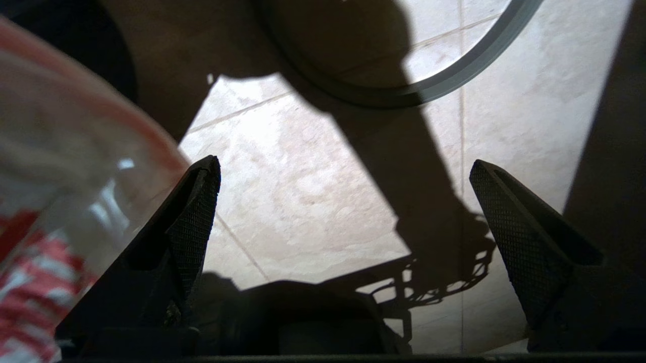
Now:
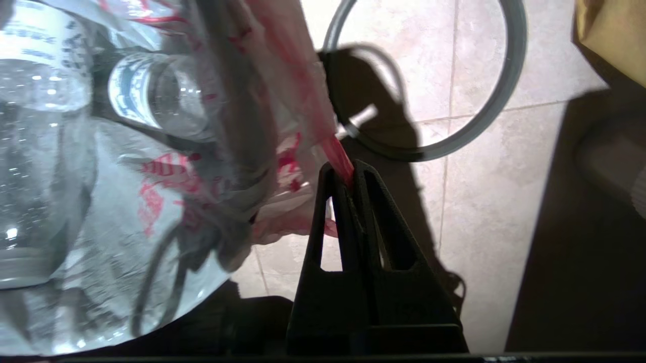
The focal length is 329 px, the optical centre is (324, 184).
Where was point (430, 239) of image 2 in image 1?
[451, 187]
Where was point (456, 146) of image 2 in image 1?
[476, 69]
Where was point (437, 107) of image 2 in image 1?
[441, 16]
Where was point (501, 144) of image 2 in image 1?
[539, 51]
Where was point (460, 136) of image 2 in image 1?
[480, 53]
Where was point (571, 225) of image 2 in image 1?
[632, 136]
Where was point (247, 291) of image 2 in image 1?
[244, 283]
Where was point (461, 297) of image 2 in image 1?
[492, 238]
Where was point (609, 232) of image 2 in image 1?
out of view
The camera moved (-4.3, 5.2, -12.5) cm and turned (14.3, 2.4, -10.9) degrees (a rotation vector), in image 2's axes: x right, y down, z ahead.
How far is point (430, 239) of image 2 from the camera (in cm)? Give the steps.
Match in image 1: (451, 187)
Lens distortion: small
With the camera's turn undone = (451, 187) rotated by (-14.3, -2.4, 10.9) degrees = (430, 294)
Parallax in y = 294 - 239 = 55 px
Pixels from centre = 294 - 184 = 110 px
Depth = (focal length * move down - pixels from centre * move ahead) / parallax = (329 * 5.2 - 110 * (-12.5)) / 55 = (1710.8 - (-1375)) / 55 = 3085.8 / 55 = 56.1 cm
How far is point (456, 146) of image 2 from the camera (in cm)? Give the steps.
Match in image 1: (476, 69)
Lens distortion: small
With the camera's turn undone = (476, 69) rotated by (-14.3, -2.4, 10.9) degrees = (464, 183)
Parallax in y = 183 - 146 = 37 px
Pixels from centre = 183 - 184 = -1 px
Depth = (focal length * move down - pixels from centre * move ahead) / parallax = (329 * 5.2 - (-1) * (-12.5)) / 37 = (1710.8 - 12.5) / 37 = 1698.3 / 37 = 45.9 cm
